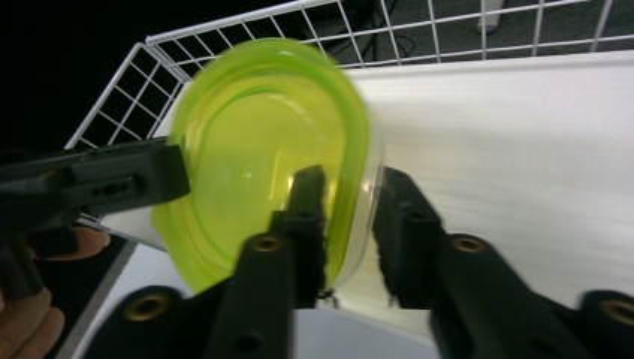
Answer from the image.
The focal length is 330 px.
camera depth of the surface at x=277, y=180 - 0.14 meters
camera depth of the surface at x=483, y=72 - 0.19 meters
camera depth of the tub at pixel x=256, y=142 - 0.14 meters
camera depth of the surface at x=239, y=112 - 0.14 meters
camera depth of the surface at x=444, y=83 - 0.20 meters
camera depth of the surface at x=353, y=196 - 0.11 meters
